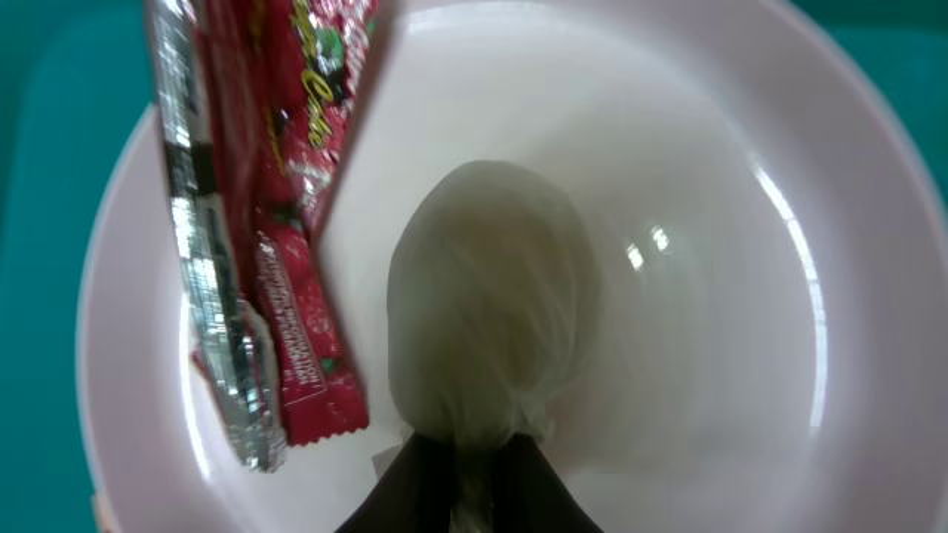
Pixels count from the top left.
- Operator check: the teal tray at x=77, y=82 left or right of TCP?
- Left
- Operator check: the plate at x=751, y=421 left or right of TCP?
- Right
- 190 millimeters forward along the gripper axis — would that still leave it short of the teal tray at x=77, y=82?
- No
